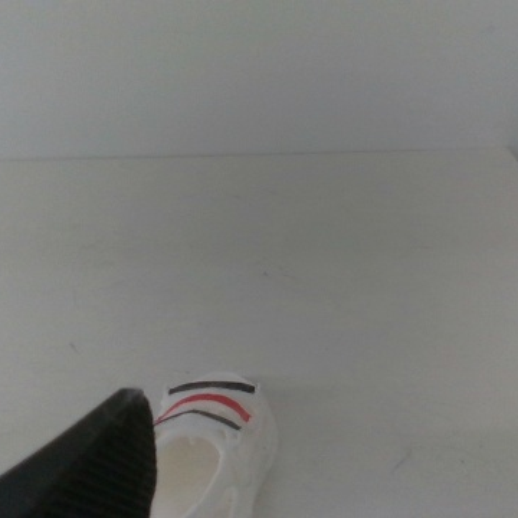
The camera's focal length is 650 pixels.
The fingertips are 15.6 cm off the table.
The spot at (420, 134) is 1.5 cm above the table.
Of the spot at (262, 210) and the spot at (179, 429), the spot at (179, 429) is higher.
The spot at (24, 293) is 0.0 cm above the table.
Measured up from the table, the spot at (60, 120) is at 3.5 cm.
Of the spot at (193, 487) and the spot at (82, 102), the spot at (193, 487) is lower.
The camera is 24.4 cm above the table.
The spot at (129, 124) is 3.1 cm above the table.
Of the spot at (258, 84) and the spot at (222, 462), the spot at (258, 84) is higher.
